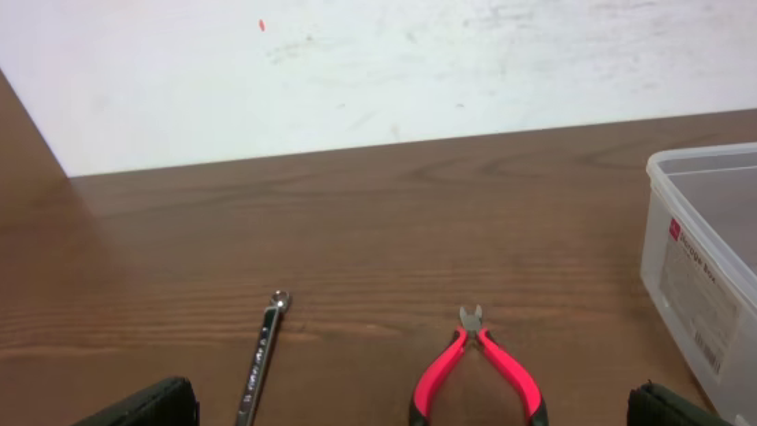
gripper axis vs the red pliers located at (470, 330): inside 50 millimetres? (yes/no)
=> no
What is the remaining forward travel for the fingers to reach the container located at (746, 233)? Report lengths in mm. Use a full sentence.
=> The axial distance from the jaws to the container located at (746, 233) is 236 millimetres.
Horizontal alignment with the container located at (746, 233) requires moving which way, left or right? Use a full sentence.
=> To line up with the container located at (746, 233), the gripper must shift right.
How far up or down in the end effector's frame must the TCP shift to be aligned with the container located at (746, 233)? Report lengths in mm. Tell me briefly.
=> The gripper should go 66 millimetres down.
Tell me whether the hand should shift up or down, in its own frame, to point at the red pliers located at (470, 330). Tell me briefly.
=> Move the gripper down.
